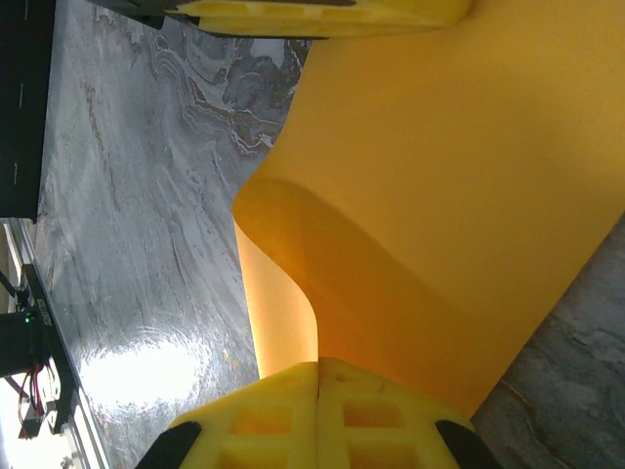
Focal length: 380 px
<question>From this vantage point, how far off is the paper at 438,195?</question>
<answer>9.4cm, roughly.</answer>
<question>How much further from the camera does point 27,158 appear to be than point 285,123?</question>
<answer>26.1cm, approximately.</answer>
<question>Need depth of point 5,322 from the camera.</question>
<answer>Somewhere near 36.6cm.</answer>
